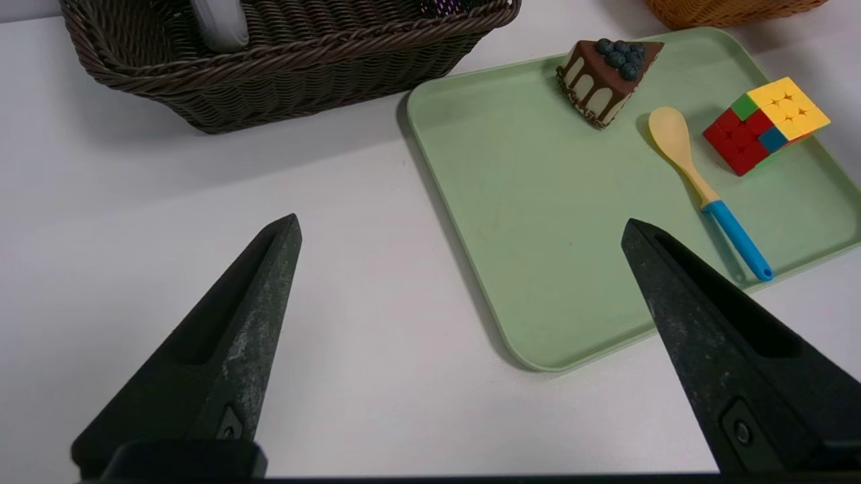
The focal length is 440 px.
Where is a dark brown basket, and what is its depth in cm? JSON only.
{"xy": [283, 74], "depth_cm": 29.1}
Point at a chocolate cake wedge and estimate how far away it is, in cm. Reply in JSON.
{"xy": [606, 70], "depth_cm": 37.4}
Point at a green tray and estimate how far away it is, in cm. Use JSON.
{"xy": [538, 221], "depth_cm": 35.7}
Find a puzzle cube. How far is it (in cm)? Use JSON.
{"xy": [767, 124], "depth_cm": 36.3}
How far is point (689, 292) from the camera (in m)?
0.09
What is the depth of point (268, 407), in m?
0.28
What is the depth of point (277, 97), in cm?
33.0
